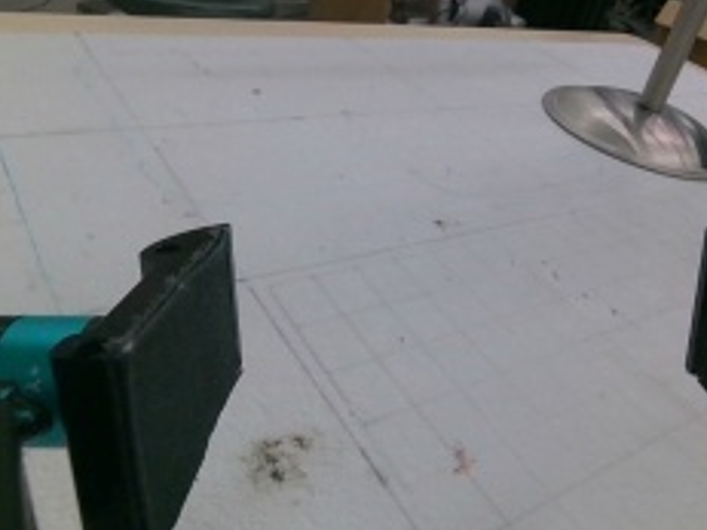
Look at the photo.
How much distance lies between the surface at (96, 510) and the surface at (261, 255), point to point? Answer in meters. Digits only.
0.20
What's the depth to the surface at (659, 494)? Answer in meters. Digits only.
0.21
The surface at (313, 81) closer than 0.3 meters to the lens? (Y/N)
N
